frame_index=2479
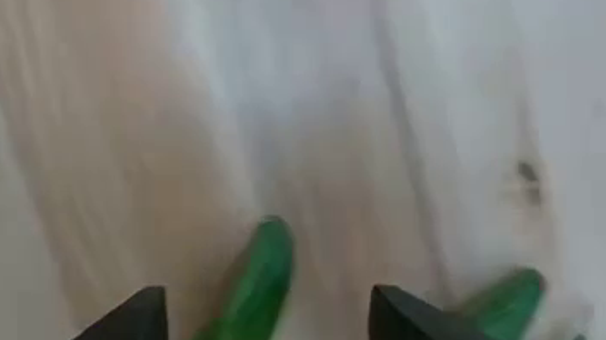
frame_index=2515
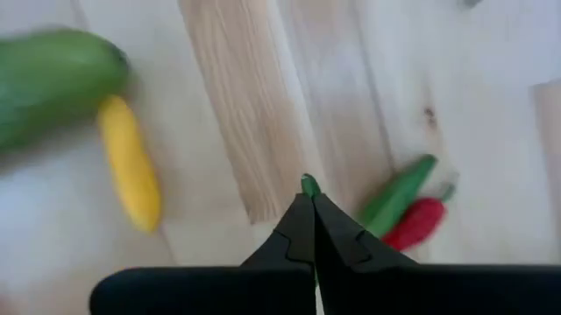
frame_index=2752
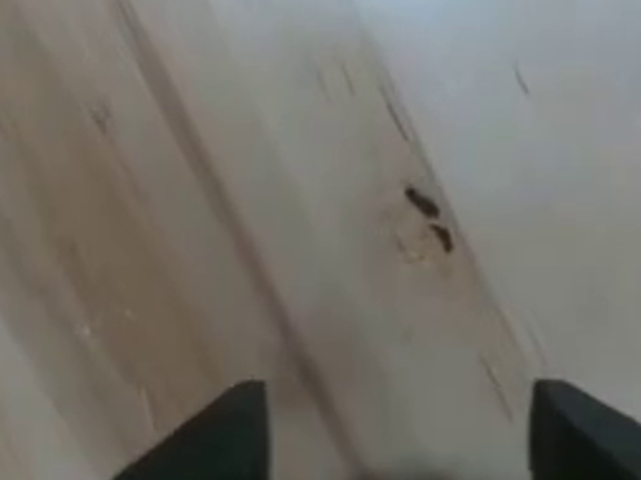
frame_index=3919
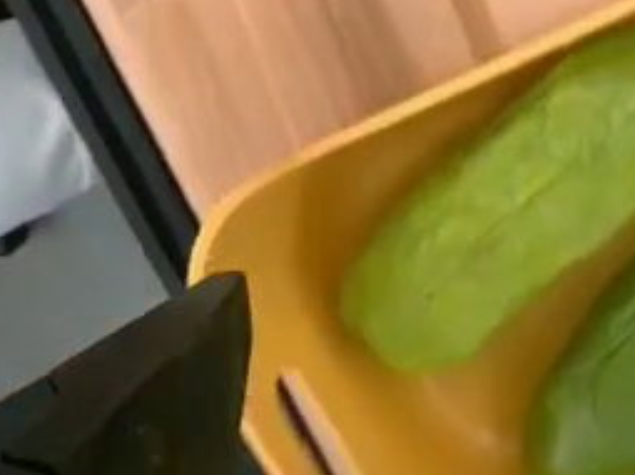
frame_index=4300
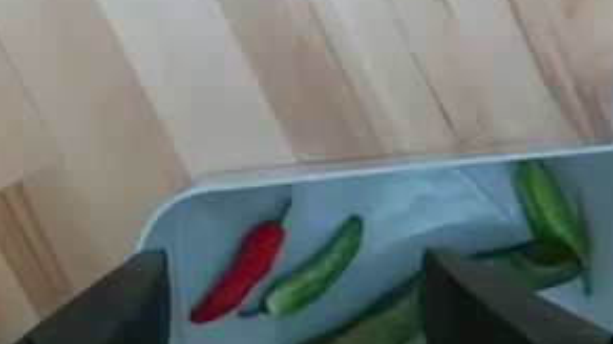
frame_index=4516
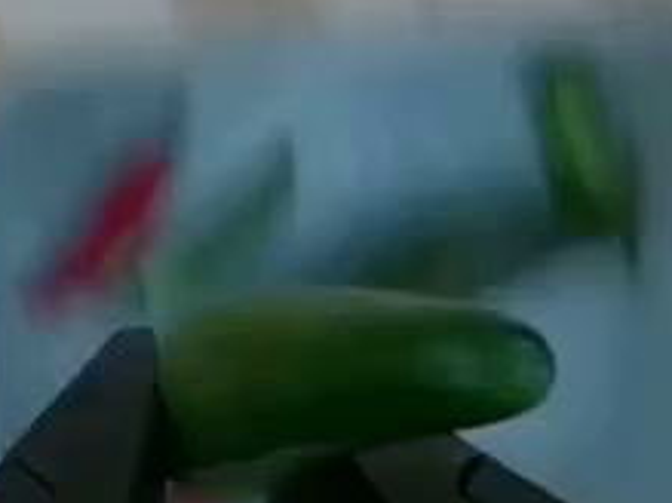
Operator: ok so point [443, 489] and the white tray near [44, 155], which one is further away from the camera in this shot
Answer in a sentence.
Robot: The white tray near [44, 155] is farther.
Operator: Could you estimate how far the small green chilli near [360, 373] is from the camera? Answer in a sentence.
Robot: It's 7.9 centimetres away.
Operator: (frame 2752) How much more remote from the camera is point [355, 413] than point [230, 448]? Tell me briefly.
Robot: 3.2 centimetres behind.
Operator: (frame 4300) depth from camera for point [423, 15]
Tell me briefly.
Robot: Looks like 29.4 centimetres.
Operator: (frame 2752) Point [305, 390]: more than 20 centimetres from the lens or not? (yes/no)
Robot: No.
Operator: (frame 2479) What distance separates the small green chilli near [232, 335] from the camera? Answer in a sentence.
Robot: It's about 11.0 centimetres away.
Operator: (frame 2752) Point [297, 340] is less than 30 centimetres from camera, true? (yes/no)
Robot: Yes.
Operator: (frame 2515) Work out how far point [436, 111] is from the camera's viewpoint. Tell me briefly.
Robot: Maybe 14.2 centimetres.
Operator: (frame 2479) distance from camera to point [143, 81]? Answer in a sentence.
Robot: I'd say 10.9 centimetres.
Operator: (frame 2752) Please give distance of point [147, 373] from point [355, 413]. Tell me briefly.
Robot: Roughly 3.0 centimetres.
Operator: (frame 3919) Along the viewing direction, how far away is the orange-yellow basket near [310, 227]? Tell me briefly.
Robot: Roughly 22.6 centimetres.
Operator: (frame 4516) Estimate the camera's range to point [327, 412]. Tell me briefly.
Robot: Estimated at 8.0 centimetres.
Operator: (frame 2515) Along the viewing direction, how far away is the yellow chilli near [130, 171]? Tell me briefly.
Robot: 13.1 centimetres, roughly.
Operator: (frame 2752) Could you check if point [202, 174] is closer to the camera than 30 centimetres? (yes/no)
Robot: Yes.
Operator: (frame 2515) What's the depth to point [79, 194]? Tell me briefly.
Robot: 14.5 centimetres, roughly.
